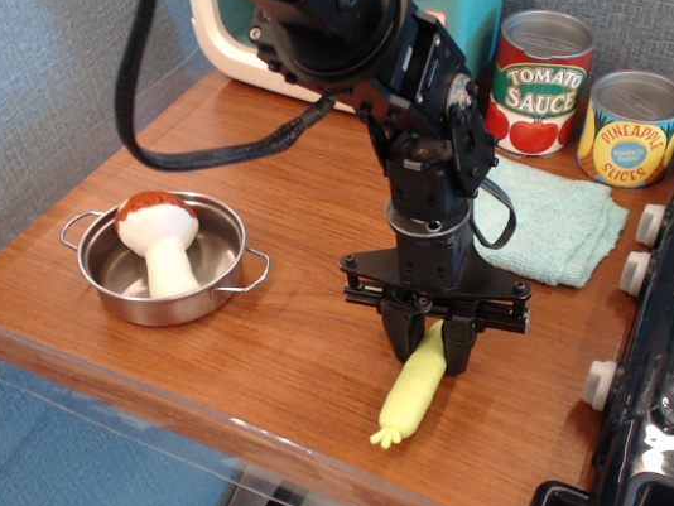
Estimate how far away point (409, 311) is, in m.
0.411
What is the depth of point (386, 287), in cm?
41.0
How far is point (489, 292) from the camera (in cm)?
38.5
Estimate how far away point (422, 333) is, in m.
0.452
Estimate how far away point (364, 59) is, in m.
0.243
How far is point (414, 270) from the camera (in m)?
0.384
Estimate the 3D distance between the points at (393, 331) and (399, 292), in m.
0.024
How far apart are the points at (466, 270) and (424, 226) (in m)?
0.051
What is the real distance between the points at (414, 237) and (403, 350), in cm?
9.5
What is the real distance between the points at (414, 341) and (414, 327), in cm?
1.0
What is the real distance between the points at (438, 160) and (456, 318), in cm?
9.7
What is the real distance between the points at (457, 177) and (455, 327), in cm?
9.5
